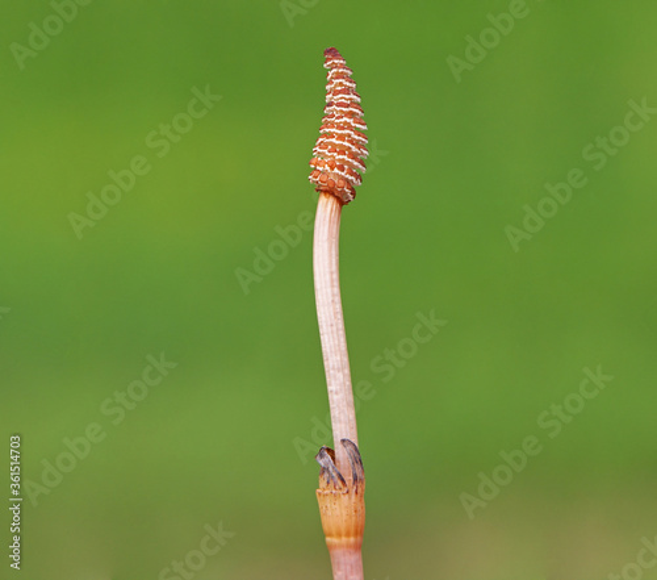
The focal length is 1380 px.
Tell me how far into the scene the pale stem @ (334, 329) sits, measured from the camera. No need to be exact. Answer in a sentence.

The pale stem @ (334, 329) appears at a camera distance of 251 mm.

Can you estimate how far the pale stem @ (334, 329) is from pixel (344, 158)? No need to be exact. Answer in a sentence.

Measured point to point, pixel (344, 158) and the pale stem @ (334, 329) are 31 mm apart.

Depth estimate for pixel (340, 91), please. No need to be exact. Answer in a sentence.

Looking through the camera, pixel (340, 91) is about 252 mm away.

